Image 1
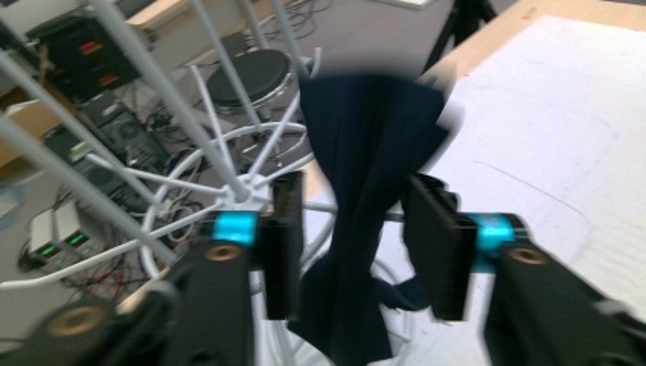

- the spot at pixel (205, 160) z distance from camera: 157.0 centimetres.
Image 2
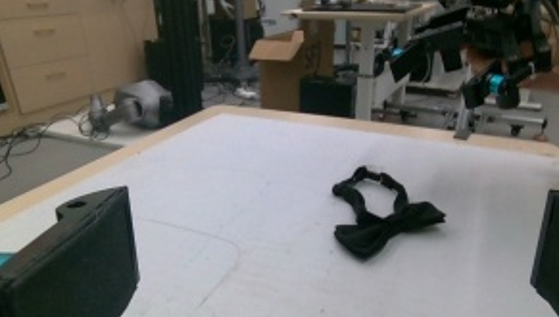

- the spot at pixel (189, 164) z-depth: 52.1 centimetres.
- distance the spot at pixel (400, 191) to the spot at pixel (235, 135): 28.0 centimetres.
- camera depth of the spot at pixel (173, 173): 49.4 centimetres.
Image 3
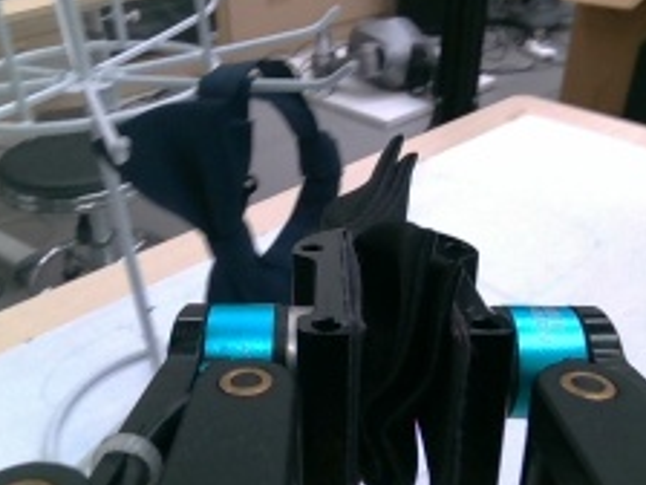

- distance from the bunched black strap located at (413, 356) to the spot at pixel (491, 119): 73.9 centimetres.
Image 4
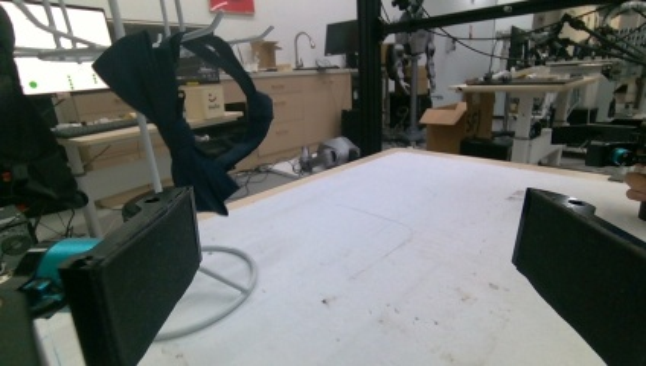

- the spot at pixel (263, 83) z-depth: 300.4 centimetres.
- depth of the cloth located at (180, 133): 21.0 centimetres.
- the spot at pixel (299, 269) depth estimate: 32.9 centimetres.
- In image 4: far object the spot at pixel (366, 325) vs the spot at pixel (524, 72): The spot at pixel (524, 72).
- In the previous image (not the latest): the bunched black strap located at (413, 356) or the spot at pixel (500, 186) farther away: The spot at pixel (500, 186).
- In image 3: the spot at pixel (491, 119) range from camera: 78.5 centimetres.
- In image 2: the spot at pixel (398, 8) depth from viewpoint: 199.7 centimetres.
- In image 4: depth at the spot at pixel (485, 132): 249.0 centimetres.
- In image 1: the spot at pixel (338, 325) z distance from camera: 13.6 centimetres.
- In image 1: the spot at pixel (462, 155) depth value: 39.8 centimetres.
